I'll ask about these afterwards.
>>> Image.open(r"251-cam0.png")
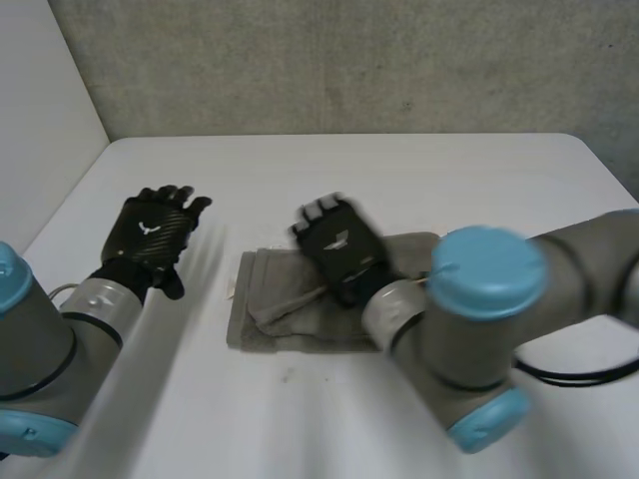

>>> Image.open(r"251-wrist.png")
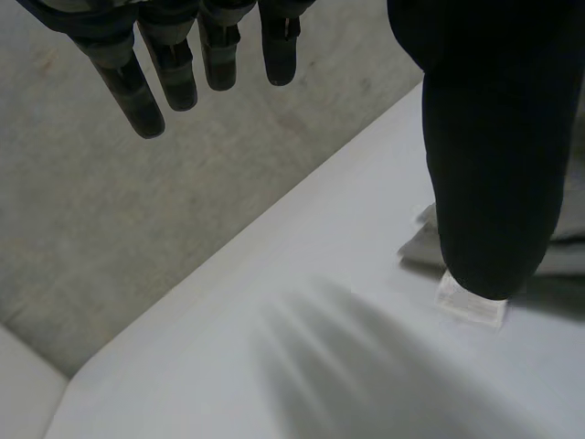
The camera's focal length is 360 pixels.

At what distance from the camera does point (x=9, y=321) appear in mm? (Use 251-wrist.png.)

That's 579 mm.

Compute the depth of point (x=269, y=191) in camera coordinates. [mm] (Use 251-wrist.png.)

Looks like 703 mm.

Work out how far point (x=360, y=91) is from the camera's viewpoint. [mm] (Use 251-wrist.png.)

I'd estimate 743 mm.

